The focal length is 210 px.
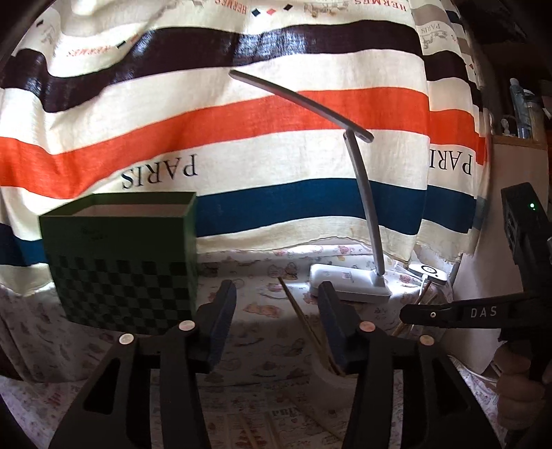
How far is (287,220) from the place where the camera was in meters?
0.337

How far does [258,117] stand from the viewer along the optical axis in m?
0.283

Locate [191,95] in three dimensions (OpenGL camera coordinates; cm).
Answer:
(-11.3, 18.4, -23.1)

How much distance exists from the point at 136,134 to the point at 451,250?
1.621 feet

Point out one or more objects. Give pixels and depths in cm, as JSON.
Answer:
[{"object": "white desk lamp", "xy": [348, 283], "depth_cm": 29.8}, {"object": "striped towel", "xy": [242, 121], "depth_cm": 28.6}, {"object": "green checkered box", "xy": [121, 259], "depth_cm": 14.8}, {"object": "cup", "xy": [324, 380], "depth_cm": 20.7}]

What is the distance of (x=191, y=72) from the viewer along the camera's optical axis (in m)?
0.202

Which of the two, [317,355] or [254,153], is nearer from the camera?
[317,355]

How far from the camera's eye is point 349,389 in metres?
0.196

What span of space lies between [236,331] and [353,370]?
7.67 inches

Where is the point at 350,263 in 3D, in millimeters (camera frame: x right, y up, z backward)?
(144, -62, -385)

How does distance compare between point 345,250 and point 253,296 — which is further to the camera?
point 345,250

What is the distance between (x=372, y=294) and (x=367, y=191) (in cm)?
14.8

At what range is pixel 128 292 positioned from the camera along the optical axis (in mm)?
159

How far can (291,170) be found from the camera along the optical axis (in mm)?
307

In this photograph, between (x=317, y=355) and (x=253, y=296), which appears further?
(x=253, y=296)

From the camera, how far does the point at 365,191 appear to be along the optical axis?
0.885 ft

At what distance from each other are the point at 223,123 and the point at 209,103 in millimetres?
41

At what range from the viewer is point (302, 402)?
24.5 centimetres
